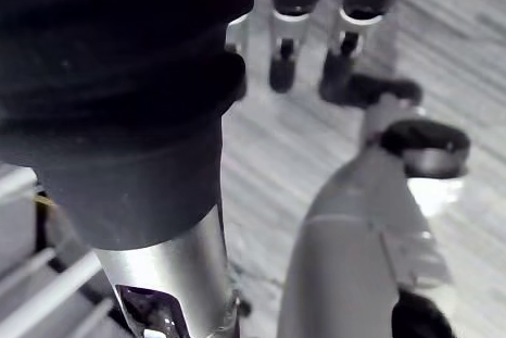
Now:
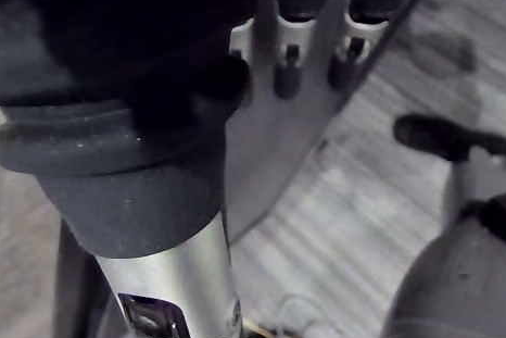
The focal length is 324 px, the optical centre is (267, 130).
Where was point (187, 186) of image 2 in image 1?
on the gripper
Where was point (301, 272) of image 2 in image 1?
hidden
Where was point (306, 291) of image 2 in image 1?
hidden
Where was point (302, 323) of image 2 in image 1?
hidden
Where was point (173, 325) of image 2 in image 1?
on the gripper
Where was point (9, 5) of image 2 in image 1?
on the gripper
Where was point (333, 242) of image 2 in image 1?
hidden
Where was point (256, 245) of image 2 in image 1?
hidden
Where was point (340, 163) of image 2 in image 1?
hidden
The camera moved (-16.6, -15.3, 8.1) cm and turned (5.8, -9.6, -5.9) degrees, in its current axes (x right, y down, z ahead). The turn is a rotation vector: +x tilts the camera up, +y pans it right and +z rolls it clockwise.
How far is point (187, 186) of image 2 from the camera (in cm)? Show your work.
In image 1: it moves with the camera, so can't triangulate
Depth by eye ≈ 6.2 cm
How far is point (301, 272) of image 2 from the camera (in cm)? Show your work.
In image 1: hidden, so can't triangulate
Depth by eye ≈ 86.0 cm
